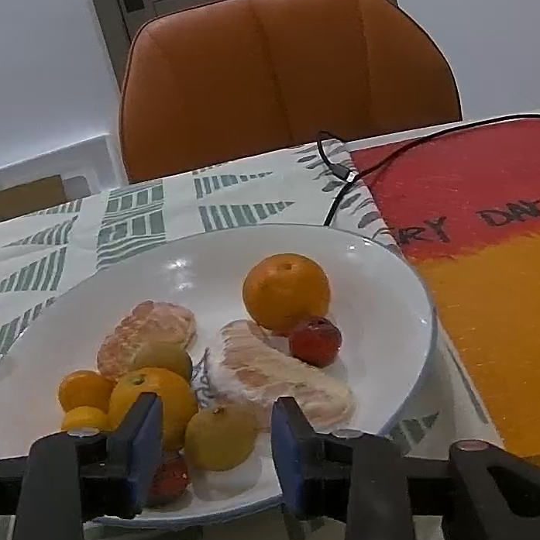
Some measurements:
**Looking through the camera, how would the yellow fruit @ column 178, row 402 have to move, left/right, up/down and forward/back, to end up at the red fruit @ column 315, row 343?**
6.0 cm right, then 2.1 cm up, then 2.4 cm forward

**The yellow fruit @ column 178, row 402 doesn't move. Which direction in the frame, up or down, does the white plate @ column 380, row 300 have to travel to reach it?**
Down

**Is the red fruit @ column 315, row 343 narrow enough to go between the gripper's fingers at their full opening of 1 cm? Return a boolean.**
False

**Versus the yellow fruit @ column 178, row 402, is the white plate @ column 380, row 300 further right or further left in the image?**
Right

